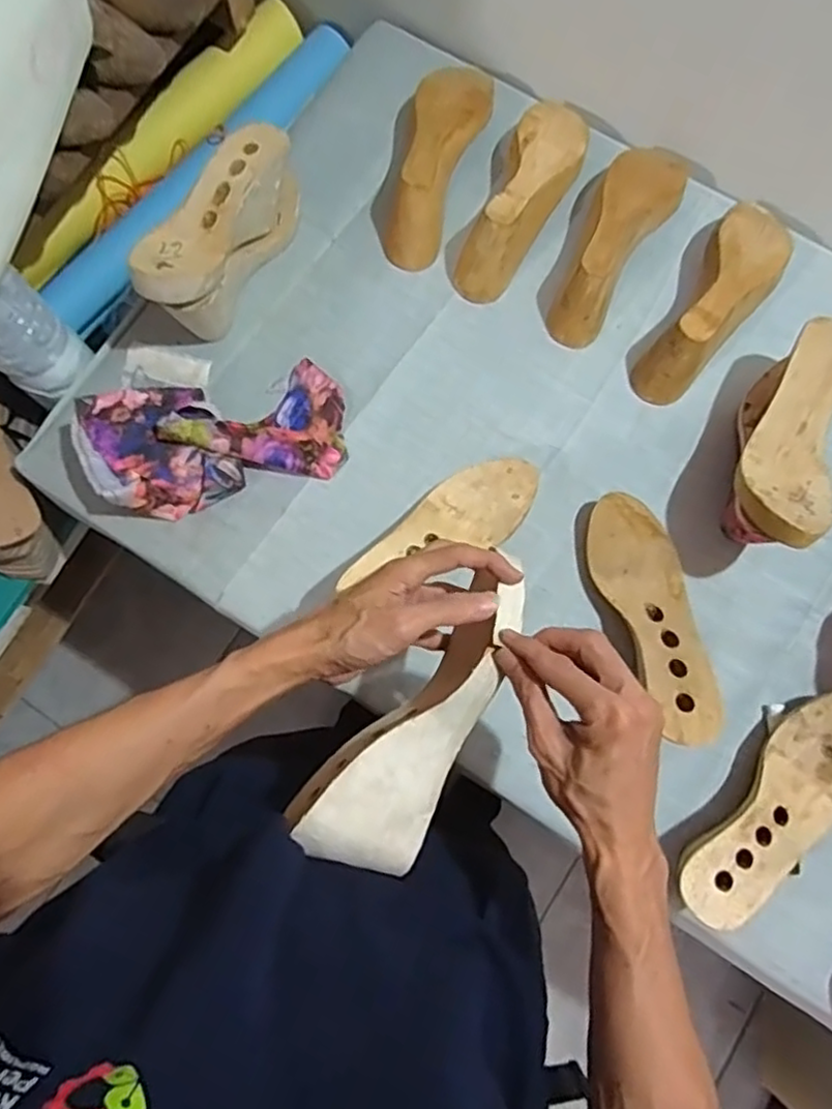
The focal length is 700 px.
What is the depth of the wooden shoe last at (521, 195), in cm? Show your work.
Edges: (566, 106), (478, 303)
True size: about 23.0 cm
Apparent size = sqrt((566 - 478)^2 + (303 - 106)^2) = 216 px
Distance from the camera = focal length * true size / apparent size = 700 * 23.0 / 216 = 74.5 cm
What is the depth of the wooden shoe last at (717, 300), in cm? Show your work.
Edges: (769, 211), (654, 405)
True size: about 23.2 cm
Apparent size = sqrt((769 - 654)^2 + (405 - 211)^2) = 226 px
Distance from the camera = focal length * true size / apparent size = 700 * 23.2 / 226 = 71.9 cm
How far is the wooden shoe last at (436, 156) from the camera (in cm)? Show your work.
Edges: (470, 67), (394, 265)
True size: about 23.1 cm
Apparent size = sqrt((470 - 394)^2 + (265 - 67)^2) = 212 px
Distance from the camera = focal length * true size / apparent size = 700 * 23.1 / 212 = 76.3 cm
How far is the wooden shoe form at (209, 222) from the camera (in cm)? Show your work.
Edges: (287, 134), (162, 308)
True size: about 21.6 cm
Apparent size = sqrt((287 - 162)^2 + (308 - 134)^2) = 214 px
Distance from the camera = focal length * true size / apparent size = 700 * 21.6 / 214 = 70.7 cm
